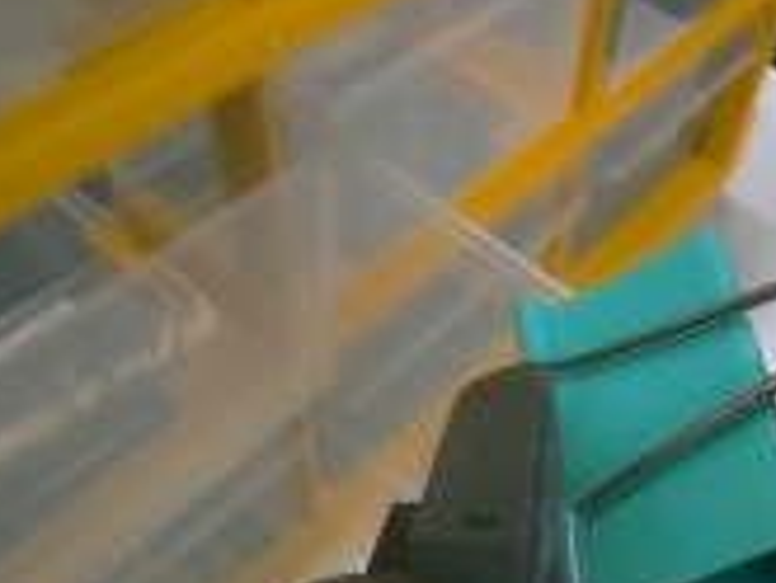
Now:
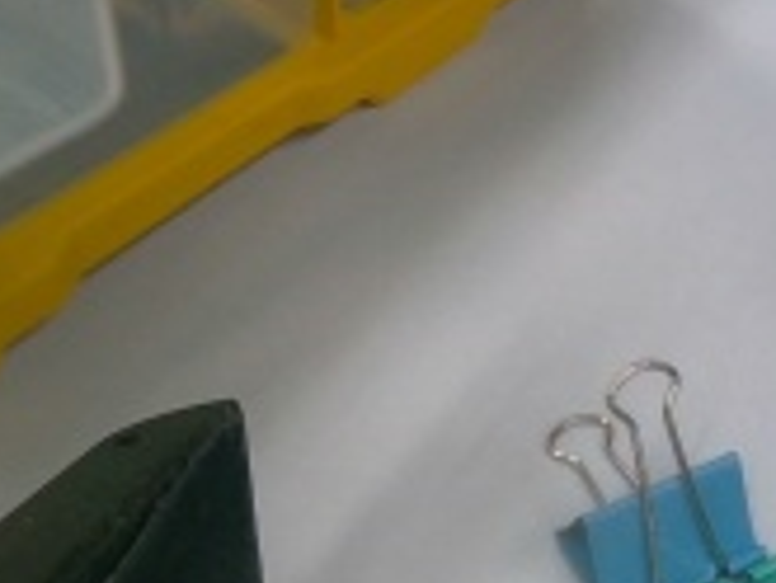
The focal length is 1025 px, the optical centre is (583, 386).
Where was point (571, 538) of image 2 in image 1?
out of view
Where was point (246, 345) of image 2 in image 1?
hidden
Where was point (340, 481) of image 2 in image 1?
out of view
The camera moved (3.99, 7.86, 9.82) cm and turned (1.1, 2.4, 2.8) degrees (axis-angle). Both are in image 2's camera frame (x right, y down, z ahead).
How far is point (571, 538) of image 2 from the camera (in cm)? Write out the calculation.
Same point in image 1: out of view, so can't triangulate
Estimated depth ≈ 23.1 cm
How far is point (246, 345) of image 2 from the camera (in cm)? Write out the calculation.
Same point in image 1: hidden, so can't triangulate
Estimated depth ≈ 25.4 cm
